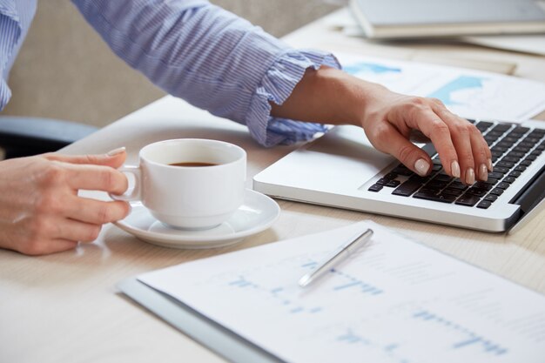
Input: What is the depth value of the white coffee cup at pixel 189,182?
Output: 101.0 cm or so.
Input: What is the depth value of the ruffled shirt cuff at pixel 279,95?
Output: 133.7 cm or so.
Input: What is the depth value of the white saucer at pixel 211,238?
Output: 101.1 cm or so.
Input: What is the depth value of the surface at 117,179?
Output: 101.8 cm or so.
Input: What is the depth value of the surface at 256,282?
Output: 96.3 cm or so.
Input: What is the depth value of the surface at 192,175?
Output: 100.7 cm or so.
